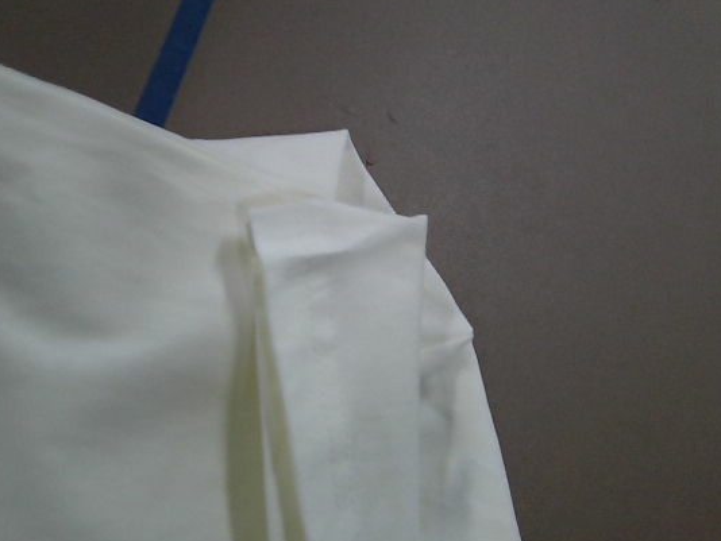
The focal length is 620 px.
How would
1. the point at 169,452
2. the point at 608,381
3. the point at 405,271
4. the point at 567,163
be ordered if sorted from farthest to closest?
the point at 567,163 > the point at 608,381 > the point at 405,271 > the point at 169,452

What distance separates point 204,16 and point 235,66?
0.02 meters

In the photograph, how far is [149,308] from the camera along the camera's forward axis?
0.17 metres

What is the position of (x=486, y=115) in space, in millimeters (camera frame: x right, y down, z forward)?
(48, -60, 243)

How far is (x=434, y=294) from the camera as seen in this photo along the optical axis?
0.676ft

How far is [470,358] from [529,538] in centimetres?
5.9

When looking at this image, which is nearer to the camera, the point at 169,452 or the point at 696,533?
the point at 169,452

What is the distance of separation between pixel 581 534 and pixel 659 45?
0.699 feet

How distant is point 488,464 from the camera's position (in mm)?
195

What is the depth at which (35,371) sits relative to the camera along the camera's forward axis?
0.15 meters

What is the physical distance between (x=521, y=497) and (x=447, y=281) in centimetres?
7.4

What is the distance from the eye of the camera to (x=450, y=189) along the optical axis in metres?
0.23

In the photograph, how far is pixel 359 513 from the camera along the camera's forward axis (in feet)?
0.57

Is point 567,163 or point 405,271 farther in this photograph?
point 567,163

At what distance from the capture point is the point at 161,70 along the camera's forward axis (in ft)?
0.68

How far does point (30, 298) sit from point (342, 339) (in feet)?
0.28

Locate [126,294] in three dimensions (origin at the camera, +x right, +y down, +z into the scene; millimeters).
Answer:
(-64, 7, 168)

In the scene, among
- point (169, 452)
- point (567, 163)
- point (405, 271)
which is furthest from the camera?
point (567, 163)

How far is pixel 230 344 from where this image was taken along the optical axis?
0.570ft

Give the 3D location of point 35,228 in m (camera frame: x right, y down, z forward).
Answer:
(-0.087, -0.011, 0.164)

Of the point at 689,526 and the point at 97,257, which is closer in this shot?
the point at 97,257

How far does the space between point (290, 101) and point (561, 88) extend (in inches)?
4.50

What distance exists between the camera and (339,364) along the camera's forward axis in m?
0.18
